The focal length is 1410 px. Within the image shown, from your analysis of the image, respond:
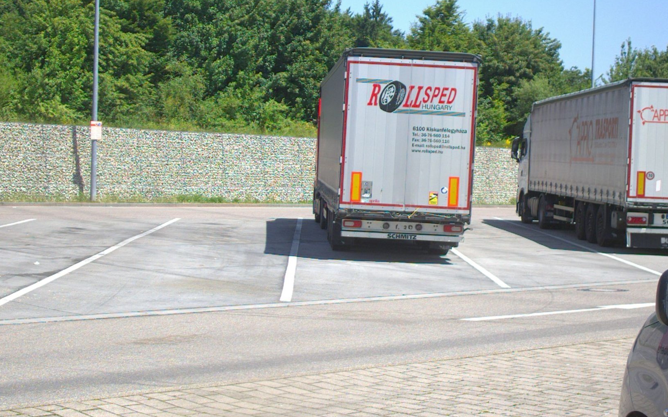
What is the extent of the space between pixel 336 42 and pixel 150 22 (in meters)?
9.24

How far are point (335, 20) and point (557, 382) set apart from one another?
51.8m

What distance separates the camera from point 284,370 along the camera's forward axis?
11518 millimetres

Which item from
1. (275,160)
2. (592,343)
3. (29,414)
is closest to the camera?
(29,414)

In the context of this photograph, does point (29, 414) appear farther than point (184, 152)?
No

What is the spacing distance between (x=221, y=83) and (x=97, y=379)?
46.5 meters

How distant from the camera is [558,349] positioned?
1209 cm

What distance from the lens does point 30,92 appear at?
49879 mm

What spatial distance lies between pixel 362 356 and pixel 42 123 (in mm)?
36300

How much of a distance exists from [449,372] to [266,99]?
47498 millimetres

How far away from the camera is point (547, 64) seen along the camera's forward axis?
71091 mm

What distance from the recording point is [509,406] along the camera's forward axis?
9143 millimetres

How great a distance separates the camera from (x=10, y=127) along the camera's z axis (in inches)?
1824

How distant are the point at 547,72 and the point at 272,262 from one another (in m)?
47.9

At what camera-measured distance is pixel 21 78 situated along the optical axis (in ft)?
161

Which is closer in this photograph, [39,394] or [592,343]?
[39,394]

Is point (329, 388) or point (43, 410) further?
point (329, 388)

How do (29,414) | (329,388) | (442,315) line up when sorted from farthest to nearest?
(442,315), (329,388), (29,414)

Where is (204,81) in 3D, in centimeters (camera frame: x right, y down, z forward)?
(-497, -487, 5406)

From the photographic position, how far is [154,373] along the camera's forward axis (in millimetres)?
11077

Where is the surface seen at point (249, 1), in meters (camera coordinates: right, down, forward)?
(-3.55, -8.70, 59.28)

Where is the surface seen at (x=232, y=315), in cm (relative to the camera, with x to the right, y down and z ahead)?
(-123, 128, 1695)

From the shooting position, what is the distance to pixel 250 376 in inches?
435
